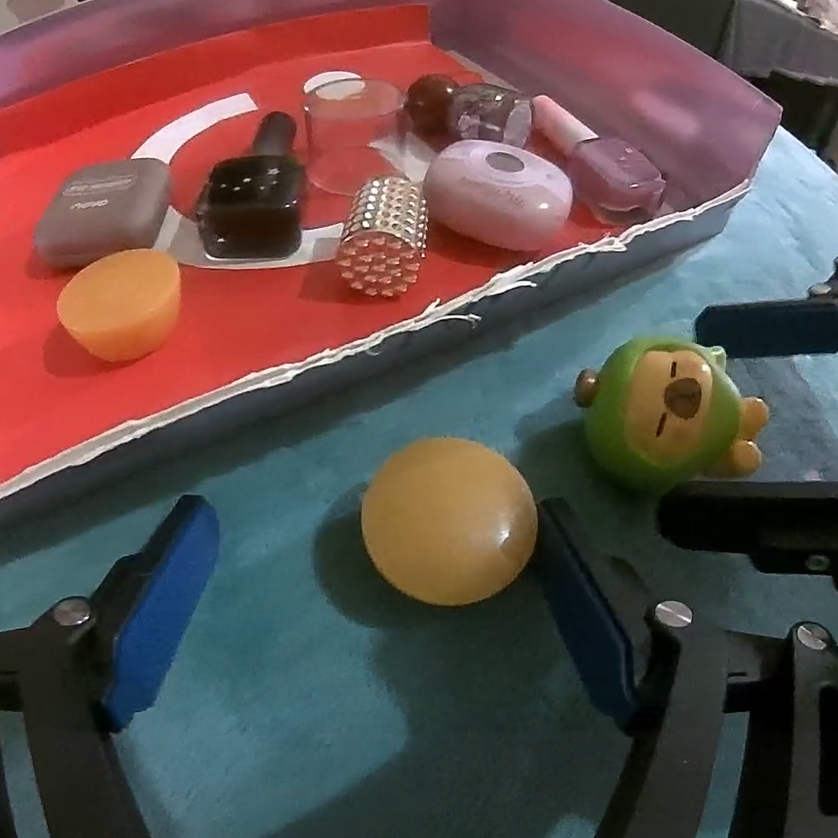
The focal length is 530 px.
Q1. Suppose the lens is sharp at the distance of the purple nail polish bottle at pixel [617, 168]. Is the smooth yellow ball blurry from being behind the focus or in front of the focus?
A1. in front of the focus

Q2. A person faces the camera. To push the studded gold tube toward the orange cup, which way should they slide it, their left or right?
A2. right

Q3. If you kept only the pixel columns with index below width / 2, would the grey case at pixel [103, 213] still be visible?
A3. yes

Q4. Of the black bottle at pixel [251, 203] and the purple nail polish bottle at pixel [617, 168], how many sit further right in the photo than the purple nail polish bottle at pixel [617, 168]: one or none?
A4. none

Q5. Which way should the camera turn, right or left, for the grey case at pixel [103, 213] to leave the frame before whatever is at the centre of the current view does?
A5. right

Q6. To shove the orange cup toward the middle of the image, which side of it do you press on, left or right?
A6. left

